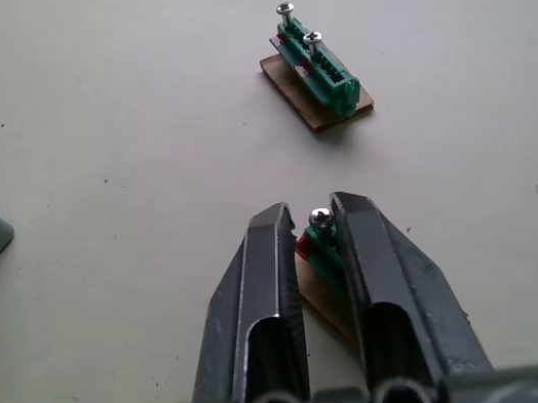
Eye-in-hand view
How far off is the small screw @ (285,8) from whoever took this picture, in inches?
Approx. 5.7 in.
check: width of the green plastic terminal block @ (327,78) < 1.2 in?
Yes.
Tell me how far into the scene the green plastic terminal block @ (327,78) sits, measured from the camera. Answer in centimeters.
Approx. 13.1 cm.
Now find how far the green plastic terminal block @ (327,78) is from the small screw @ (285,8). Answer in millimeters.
Approx. 34 mm.
